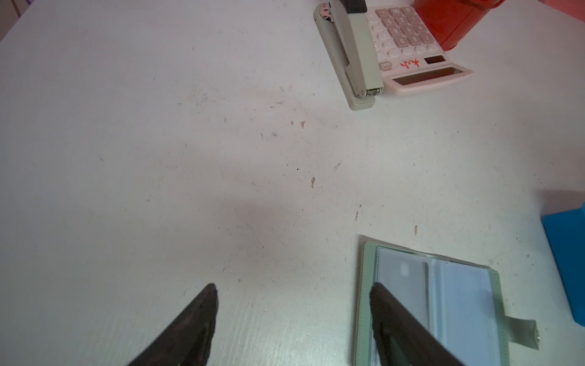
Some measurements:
I want to know how far the spot at pixel (116, 62) is from the camera. I need it in millimetres. A rough figure will do. Format: JSON
=> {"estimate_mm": 212}
I want to know how far the spot at pixel (142, 308) is from the camera. I need it in millimetres. A rough figure will do. Format: JSON
=> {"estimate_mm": 161}
I want to know how far the spot at pixel (384, 344) is from the camera. I need it in millimetres. A rough figure will do. Format: JSON
=> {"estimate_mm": 81}
I want to know how far the spot at pixel (457, 306) is from the camera. I need it in millimetres. A rough figure will do. Format: JSON
=> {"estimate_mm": 198}
I want to know how far the spot at pixel (235, 303) is from the camera. I need it in millimetres. A rough figure will do. Format: JSON
=> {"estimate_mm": 173}
I want to know how far the spot at pixel (321, 332) is from the camera. I need it in millimetres. A rough figure will do. Format: JSON
=> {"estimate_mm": 179}
Need depth of the spot at pixel (240, 193) from the camera. I need it in millimetres. A rough figure will do. Format: JSON
=> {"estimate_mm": 198}
